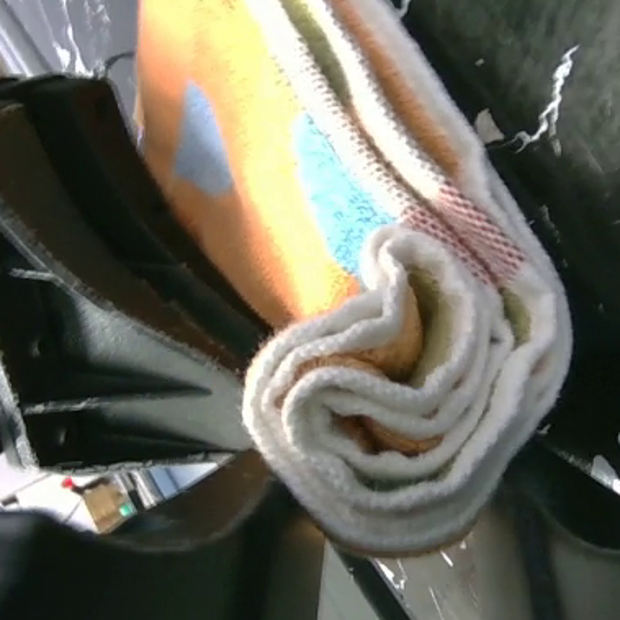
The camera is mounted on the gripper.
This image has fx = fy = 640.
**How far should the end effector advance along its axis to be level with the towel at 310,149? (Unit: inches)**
0.5

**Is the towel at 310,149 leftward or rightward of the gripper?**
left

